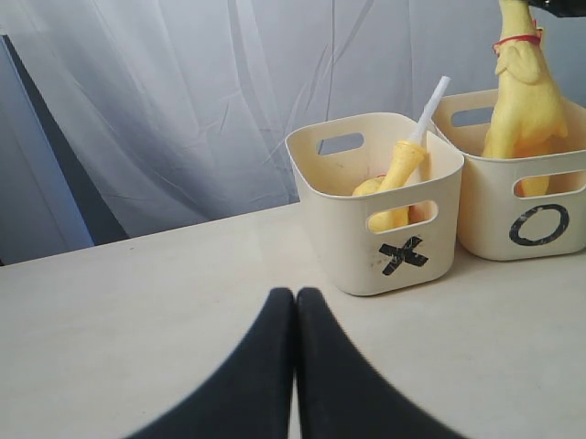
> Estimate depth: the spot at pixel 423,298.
0.526 m
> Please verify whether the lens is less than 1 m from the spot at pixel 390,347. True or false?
True
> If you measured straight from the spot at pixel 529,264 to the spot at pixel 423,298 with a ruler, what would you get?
0.144 m
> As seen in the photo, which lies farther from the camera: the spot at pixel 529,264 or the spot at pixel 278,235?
The spot at pixel 278,235
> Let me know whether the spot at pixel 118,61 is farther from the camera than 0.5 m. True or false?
True
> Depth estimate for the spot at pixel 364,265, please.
0.510 m
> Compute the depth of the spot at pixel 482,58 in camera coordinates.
0.870 m
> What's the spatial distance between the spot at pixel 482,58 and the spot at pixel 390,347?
0.636 m
